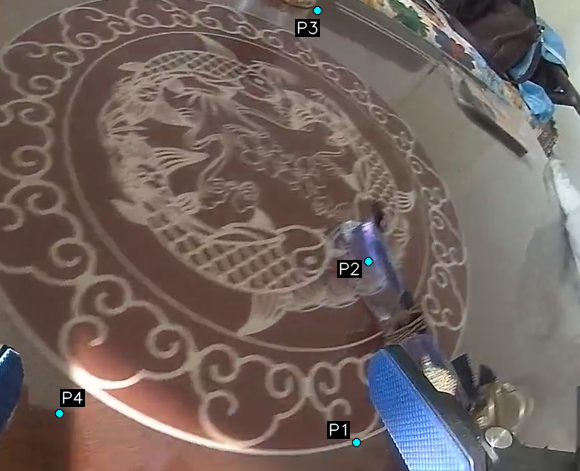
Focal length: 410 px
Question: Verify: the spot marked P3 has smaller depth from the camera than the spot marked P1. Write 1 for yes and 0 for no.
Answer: 0

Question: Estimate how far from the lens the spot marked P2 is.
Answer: around 24.1 centimetres

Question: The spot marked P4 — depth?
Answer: around 12.7 centimetres

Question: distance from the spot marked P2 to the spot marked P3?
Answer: around 31.3 centimetres

